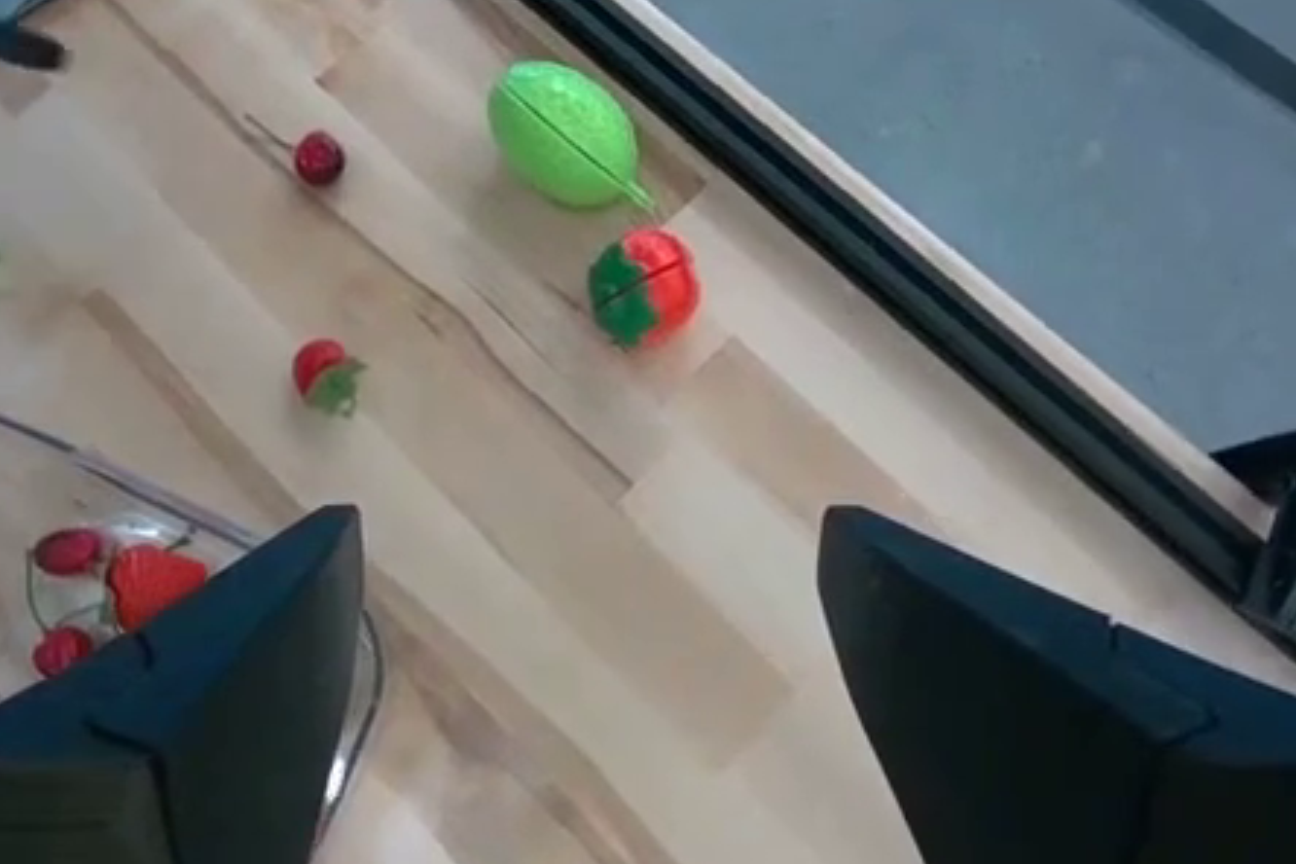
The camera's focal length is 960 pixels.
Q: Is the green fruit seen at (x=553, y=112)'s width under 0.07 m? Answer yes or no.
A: Yes.
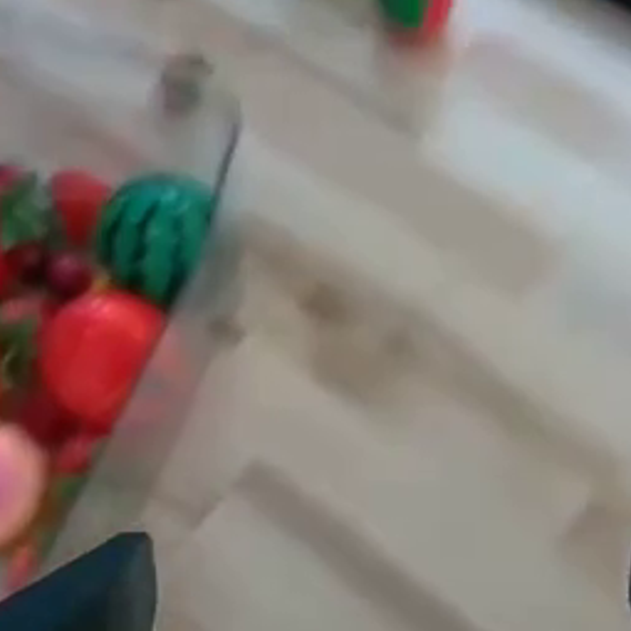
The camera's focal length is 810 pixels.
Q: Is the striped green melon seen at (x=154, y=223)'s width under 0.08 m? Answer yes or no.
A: Yes.
